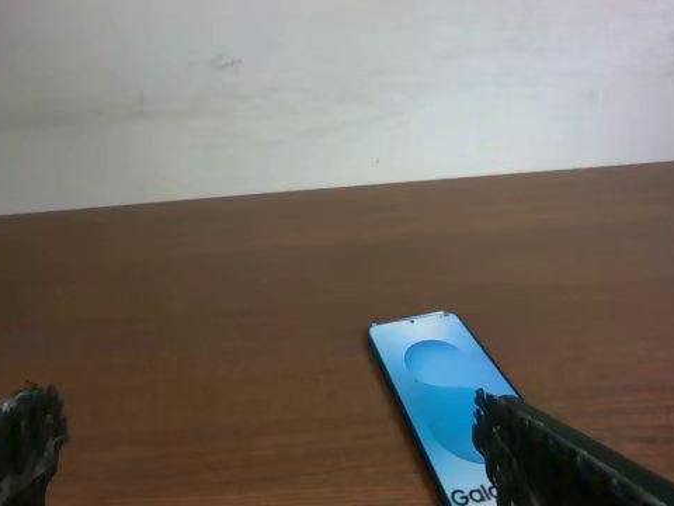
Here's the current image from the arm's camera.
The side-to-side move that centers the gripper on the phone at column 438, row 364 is 11 cm right.
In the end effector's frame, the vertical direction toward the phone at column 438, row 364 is down.
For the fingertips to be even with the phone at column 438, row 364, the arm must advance 18 cm.
